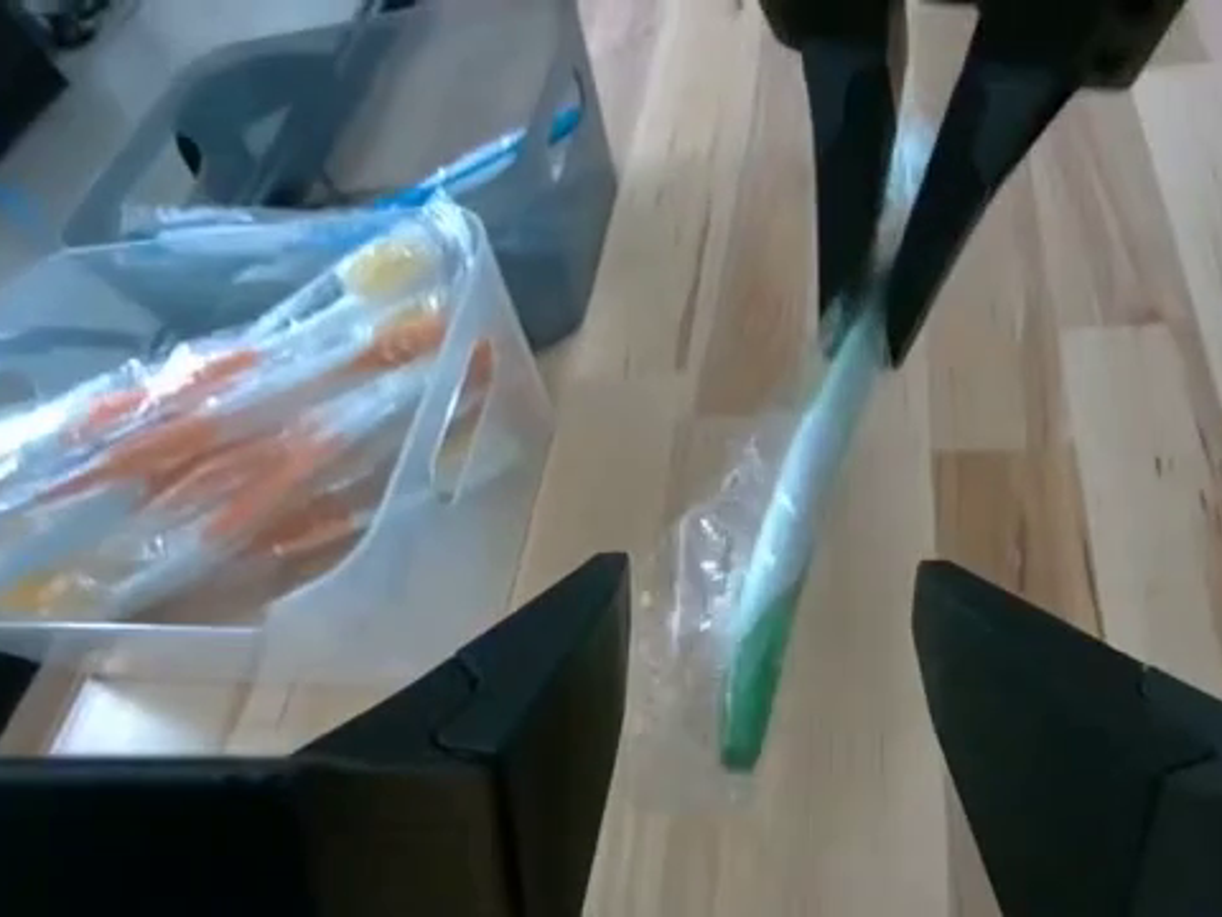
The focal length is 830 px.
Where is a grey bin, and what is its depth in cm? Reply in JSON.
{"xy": [329, 113], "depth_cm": 45.2}
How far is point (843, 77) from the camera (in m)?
0.14
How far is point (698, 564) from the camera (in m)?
0.26
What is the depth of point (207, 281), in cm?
34.4
